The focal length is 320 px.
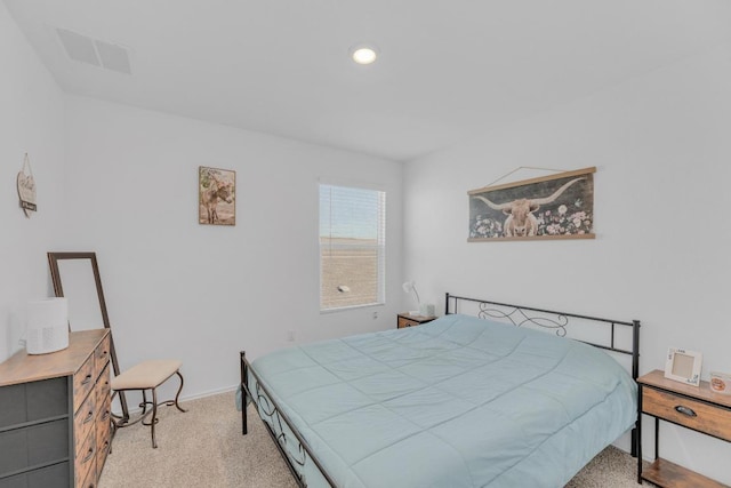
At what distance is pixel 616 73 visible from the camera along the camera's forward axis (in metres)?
2.31

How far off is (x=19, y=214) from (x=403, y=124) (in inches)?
117

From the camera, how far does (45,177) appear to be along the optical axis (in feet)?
7.55

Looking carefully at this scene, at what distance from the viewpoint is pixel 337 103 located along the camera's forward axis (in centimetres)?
281

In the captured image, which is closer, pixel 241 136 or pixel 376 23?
pixel 376 23

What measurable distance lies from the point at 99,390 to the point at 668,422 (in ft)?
12.0

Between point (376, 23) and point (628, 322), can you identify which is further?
point (628, 322)

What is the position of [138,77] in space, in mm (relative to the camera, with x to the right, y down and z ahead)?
(-1698, -1249, 2408)

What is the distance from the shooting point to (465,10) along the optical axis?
5.65 feet

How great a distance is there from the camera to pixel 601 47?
2.02m

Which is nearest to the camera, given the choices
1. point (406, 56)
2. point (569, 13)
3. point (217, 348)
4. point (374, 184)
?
point (569, 13)

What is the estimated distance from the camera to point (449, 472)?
1238mm

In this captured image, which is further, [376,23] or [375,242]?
[375,242]

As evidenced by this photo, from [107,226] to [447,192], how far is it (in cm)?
346

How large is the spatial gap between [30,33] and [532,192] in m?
3.81

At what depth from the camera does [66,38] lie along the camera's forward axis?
1.97m

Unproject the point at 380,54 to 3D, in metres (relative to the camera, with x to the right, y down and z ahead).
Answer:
(0.10, -1.24, 2.11)

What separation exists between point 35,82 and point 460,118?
326cm

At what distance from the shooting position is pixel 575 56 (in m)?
2.12

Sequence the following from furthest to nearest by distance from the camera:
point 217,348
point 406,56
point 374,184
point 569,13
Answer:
point 374,184, point 217,348, point 406,56, point 569,13

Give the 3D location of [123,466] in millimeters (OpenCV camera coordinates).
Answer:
(-1617, 1491, 2152)

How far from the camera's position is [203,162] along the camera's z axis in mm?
3225

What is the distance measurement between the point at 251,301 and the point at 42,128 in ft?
7.02
